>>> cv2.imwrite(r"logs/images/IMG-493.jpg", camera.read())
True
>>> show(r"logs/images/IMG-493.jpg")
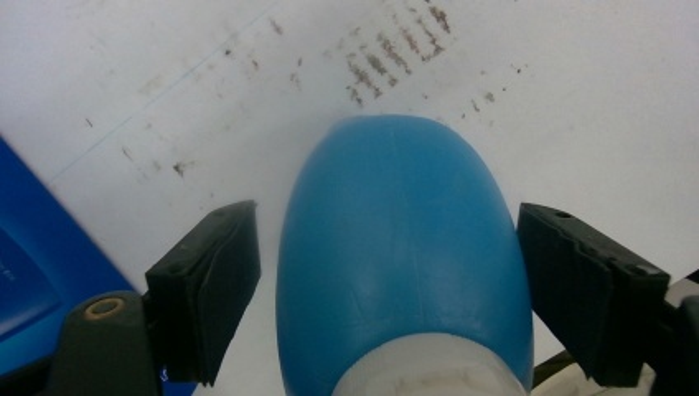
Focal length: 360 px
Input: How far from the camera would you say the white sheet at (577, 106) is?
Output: 22 cm
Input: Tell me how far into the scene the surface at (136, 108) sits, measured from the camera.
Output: 21 cm
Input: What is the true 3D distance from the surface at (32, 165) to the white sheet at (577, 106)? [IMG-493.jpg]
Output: 34 cm
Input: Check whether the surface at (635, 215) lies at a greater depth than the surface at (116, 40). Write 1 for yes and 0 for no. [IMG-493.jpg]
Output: 1
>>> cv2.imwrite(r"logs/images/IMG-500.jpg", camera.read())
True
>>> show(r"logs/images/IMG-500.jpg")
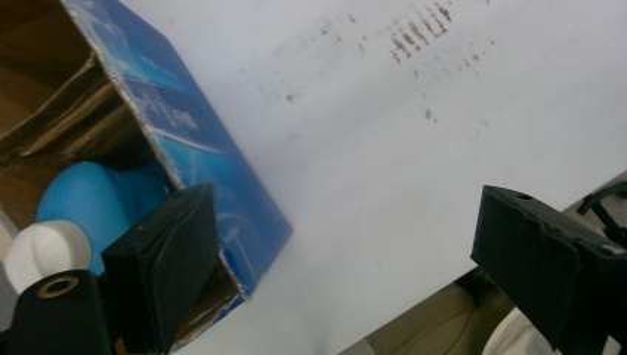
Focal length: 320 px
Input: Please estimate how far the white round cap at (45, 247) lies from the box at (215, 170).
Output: 11 cm
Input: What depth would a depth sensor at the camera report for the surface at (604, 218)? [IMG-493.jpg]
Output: 24 cm
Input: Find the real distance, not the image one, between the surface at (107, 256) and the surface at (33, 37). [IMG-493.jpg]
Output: 13 cm
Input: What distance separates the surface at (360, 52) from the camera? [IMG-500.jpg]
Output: 33 cm
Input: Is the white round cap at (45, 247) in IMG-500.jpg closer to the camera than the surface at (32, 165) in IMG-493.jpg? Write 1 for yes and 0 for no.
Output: 1
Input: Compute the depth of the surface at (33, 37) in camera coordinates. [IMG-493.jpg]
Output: 20 cm
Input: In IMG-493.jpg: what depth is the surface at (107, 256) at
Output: 23 cm
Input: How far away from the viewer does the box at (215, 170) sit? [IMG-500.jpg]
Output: 23 cm
